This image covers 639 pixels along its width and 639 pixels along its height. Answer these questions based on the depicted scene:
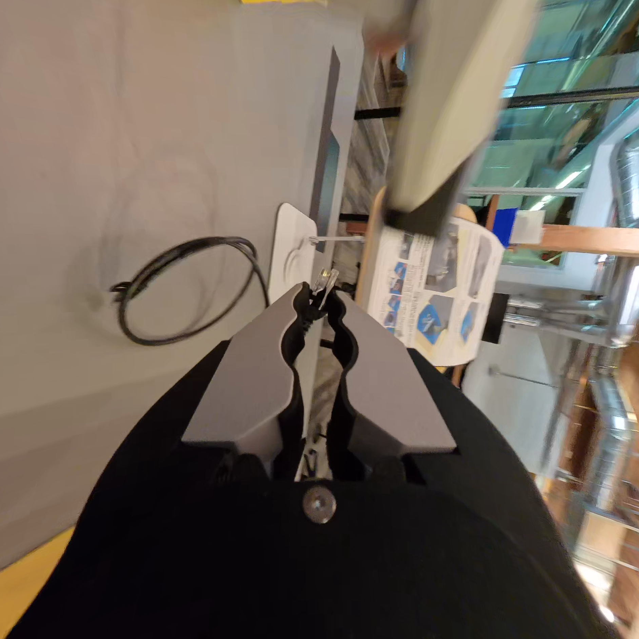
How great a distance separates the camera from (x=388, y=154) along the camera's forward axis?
4134 millimetres

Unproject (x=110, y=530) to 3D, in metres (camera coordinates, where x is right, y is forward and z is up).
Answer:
(-0.038, 0.049, -0.038)

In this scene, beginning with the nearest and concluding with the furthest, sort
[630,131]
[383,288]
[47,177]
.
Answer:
[47,177], [383,288], [630,131]

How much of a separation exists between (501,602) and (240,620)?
0.04 metres

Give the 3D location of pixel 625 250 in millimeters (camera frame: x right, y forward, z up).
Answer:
(2379, 2138, 535)

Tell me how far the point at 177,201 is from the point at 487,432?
0.33m

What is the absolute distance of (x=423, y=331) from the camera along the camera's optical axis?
51.9 centimetres

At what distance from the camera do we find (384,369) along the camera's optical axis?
85 mm

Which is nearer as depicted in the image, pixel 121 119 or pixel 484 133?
pixel 484 133

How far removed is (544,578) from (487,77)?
3.37 inches

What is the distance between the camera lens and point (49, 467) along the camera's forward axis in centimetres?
22.2

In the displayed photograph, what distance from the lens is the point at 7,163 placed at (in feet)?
0.56

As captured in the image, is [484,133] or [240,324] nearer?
[484,133]

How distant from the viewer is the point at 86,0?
0.19 metres

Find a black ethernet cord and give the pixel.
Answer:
[189,291]

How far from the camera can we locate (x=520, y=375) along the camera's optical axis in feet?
13.43

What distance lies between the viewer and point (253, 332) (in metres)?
0.10

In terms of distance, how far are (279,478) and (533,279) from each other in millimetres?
4157
